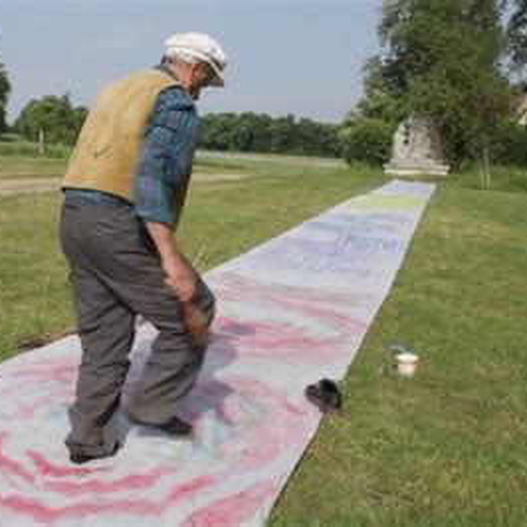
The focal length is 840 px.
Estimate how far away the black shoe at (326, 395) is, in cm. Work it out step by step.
Edge pixels: (305, 395), (342, 395)
Physical size parallel to the image plane ≈ 18.9 cm
Size in pixels = 342 - 305 = 37 px
Distance from the camera = focal length × physical size / size in pixels = 840 × 18.9 / 37 = 429.1 cm
